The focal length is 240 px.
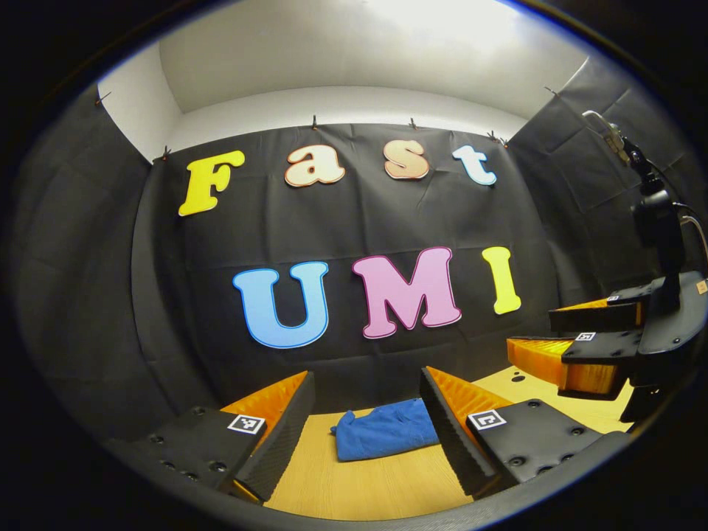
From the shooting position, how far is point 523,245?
822 millimetres

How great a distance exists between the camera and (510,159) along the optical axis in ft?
2.880

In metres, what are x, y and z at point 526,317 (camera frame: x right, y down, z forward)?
(0.736, 0.247, 0.784)

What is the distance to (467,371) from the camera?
0.749m

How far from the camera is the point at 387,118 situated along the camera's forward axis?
0.889 metres

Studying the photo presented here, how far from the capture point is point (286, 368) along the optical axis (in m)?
0.728

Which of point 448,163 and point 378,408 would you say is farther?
point 448,163

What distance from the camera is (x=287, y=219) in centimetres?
79.6

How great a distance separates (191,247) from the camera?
0.770 metres

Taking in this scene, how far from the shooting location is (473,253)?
805mm

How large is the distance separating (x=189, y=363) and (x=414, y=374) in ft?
2.892

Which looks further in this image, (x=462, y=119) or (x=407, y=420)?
(x=462, y=119)

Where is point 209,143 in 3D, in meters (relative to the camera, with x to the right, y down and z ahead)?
(-0.702, -0.676, 0.835)

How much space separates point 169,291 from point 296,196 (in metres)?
0.679

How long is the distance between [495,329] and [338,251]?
2.281 feet

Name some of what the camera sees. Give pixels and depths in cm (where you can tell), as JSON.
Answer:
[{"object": "table", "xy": [362, 487]}, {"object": "garment", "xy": [383, 430], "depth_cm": 55.6}]

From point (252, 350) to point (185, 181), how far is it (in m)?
0.885
